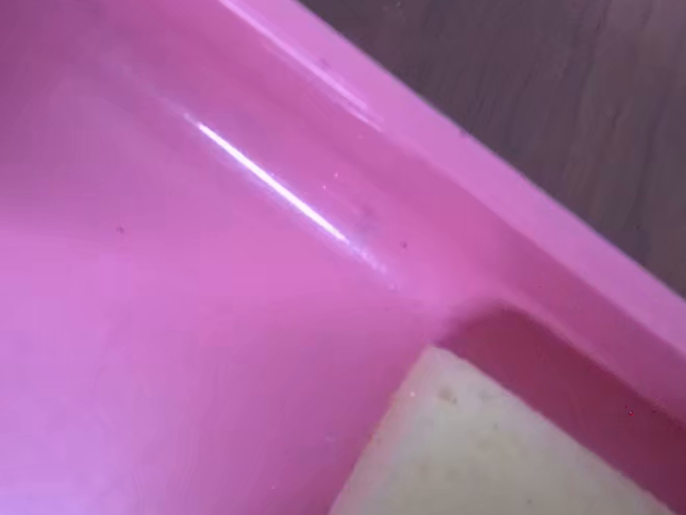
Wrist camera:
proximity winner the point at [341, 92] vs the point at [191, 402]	The point at [341, 92]
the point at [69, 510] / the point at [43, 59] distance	71 mm
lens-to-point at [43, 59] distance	121 mm
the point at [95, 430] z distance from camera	121 mm
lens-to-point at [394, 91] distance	88 mm
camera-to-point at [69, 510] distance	119 mm
